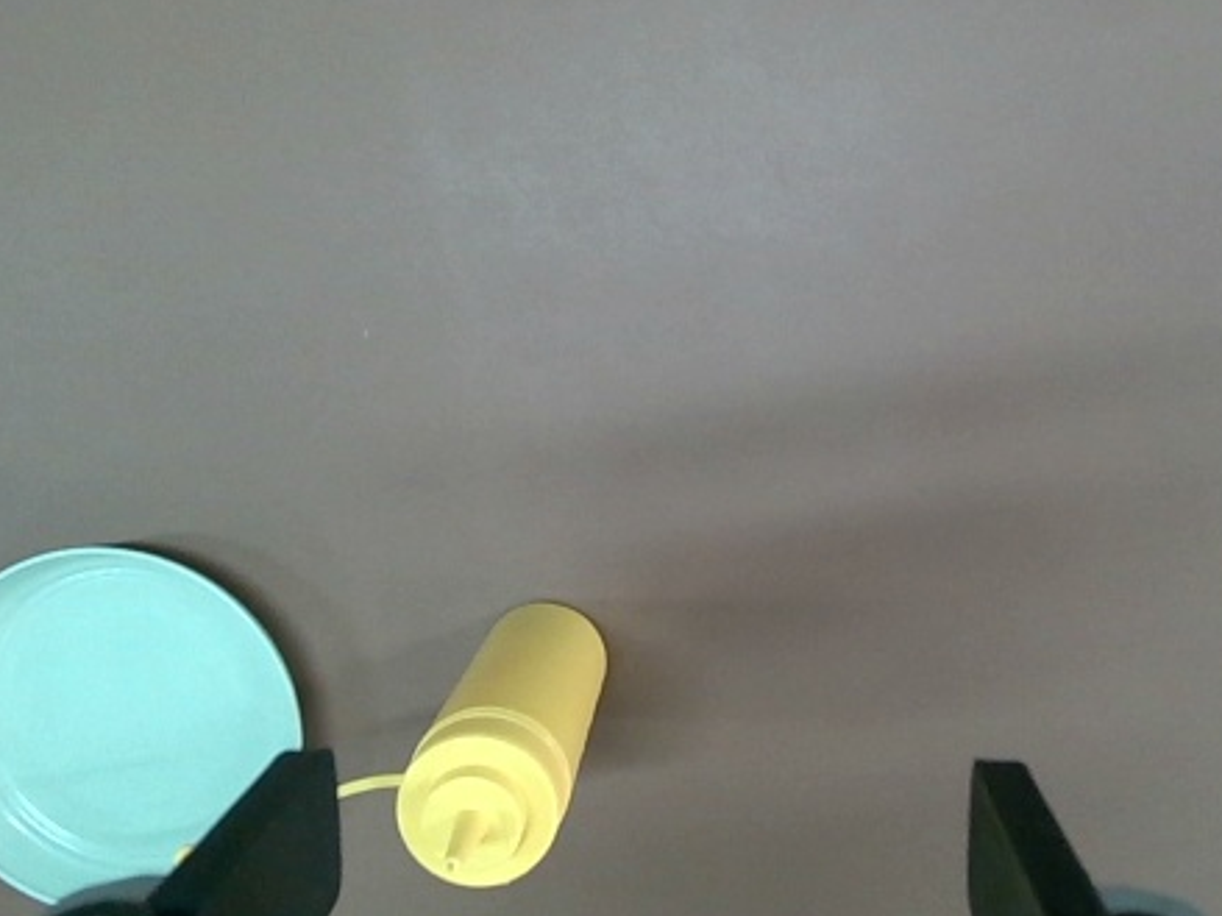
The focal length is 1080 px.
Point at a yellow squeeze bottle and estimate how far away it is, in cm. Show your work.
Position in the image: (485, 794)
Endpoints: (441, 715), (575, 771)
Apparent size = √((575 - 441)² + (771 - 715)²) = 145 px
True size ≈ 5.7 cm
Distance from the camera = focal length · true size / apparent size = 1080 · 5.7 / 145 = 42.5 cm
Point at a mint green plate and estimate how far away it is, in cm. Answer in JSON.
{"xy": [107, 697], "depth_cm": 56.3}
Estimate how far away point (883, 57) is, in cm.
52.5
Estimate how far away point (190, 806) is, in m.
0.570
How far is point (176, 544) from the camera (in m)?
0.560
